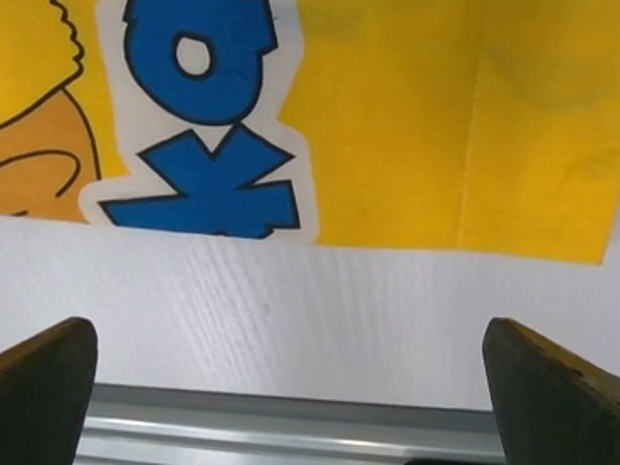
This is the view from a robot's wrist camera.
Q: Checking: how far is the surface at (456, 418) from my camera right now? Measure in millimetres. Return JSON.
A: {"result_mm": 288}
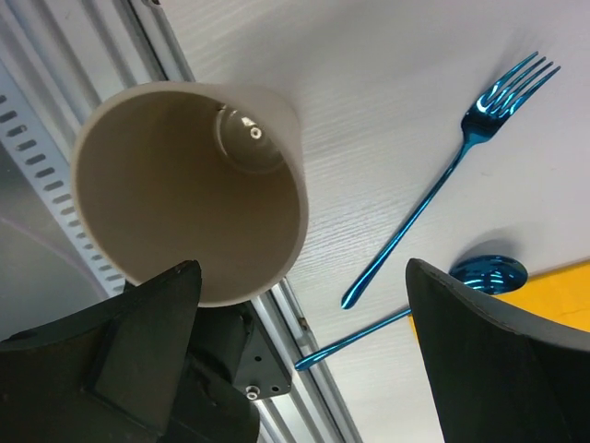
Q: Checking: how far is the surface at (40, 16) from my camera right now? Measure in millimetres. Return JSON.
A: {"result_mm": 221}
